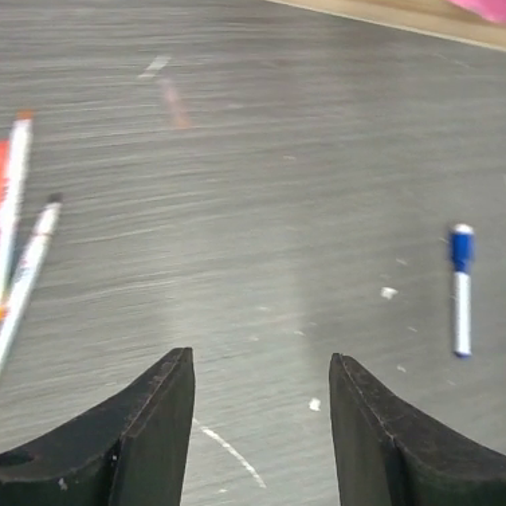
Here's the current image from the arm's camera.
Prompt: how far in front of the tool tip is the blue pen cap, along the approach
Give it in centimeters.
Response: Close to 23 centimeters.

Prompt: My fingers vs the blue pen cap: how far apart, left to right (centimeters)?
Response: 16 centimeters right, roughly.

